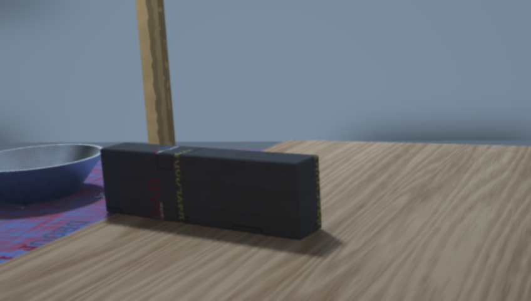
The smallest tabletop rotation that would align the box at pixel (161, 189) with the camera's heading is 56°.
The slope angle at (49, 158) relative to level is 52°.
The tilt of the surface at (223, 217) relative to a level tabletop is 90°.
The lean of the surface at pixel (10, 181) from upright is 38°.
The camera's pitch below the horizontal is 11°.
